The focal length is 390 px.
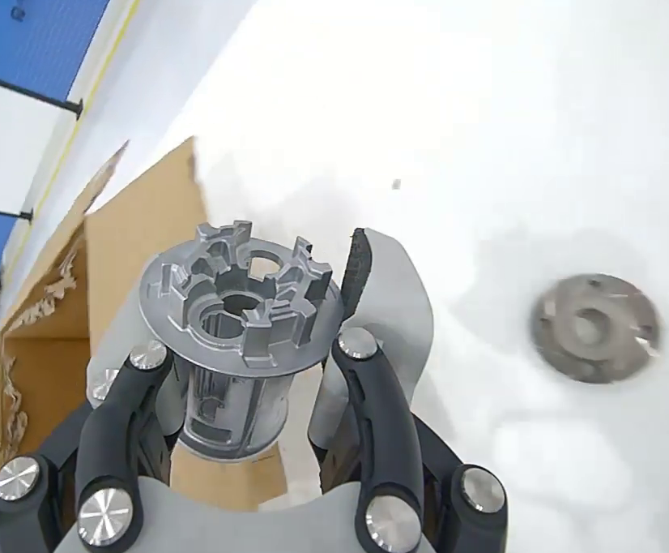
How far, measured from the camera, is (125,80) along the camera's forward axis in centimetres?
217.0

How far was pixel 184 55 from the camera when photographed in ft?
5.758

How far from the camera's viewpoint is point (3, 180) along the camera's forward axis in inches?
113.16

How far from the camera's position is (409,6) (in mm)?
307

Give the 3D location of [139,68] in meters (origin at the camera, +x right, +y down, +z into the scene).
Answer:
(-1.148, -1.224, 2.047)

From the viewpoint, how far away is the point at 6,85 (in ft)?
7.558

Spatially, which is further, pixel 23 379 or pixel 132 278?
pixel 23 379

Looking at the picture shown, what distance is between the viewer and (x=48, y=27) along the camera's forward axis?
2.130 meters

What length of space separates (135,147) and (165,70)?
1.519 ft

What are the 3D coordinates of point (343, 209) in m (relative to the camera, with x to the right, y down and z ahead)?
(0.004, -0.056, 0.331)

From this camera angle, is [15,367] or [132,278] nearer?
[132,278]

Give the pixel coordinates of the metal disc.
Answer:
(594, 327)

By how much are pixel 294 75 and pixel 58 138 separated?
344.3cm

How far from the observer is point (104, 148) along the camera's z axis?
2.294 m

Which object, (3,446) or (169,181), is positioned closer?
(169,181)

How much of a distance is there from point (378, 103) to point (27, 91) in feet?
10.909

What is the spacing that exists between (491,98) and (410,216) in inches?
3.69

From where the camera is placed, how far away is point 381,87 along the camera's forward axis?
318mm
